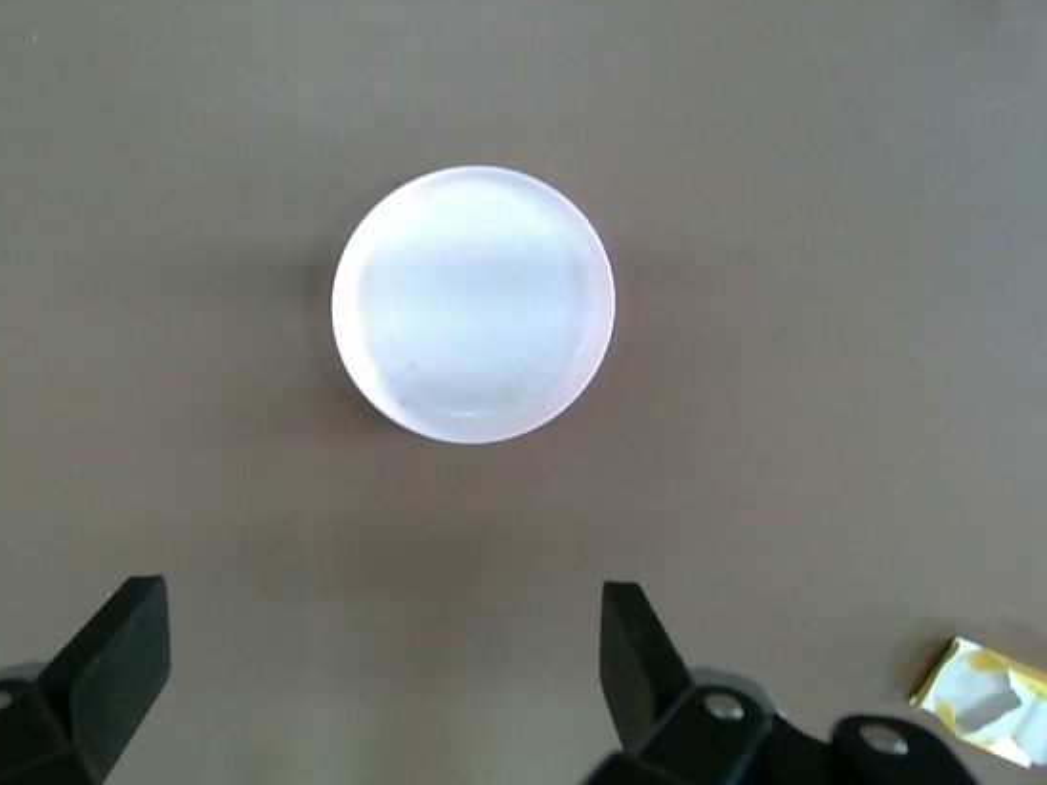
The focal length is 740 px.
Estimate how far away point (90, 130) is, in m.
0.47
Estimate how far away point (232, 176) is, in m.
0.48
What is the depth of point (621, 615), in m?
0.13
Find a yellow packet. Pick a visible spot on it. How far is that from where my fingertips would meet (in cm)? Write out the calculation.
Where the fingertips would meet: pixel (391, 598), depth ≈ 16.4 cm
Yellow packet: pixel (984, 698), depth ≈ 58.4 cm
Ahead = object depth − fingertip depth = 58.4 − 16.4 = 42.0 cm
Right of the fingertips ≈ 44.4 cm
Down from the fingertips ≈ 23.4 cm
Straight-line distance = √(ahead² + right² + down²) = √(42.0² + 44.4² + 23.4²) = 65.4 cm
